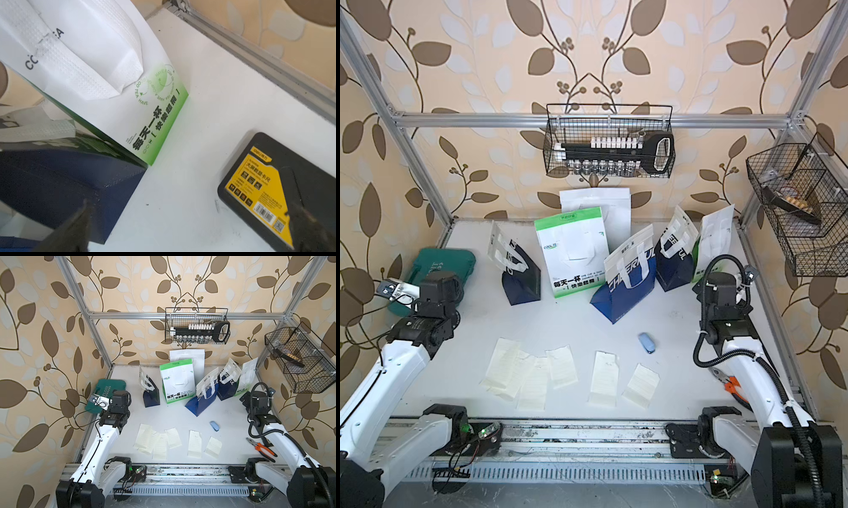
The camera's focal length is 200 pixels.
1. How far are the fingers' ends from the yellow label @ 257,187?
14.9 centimetres
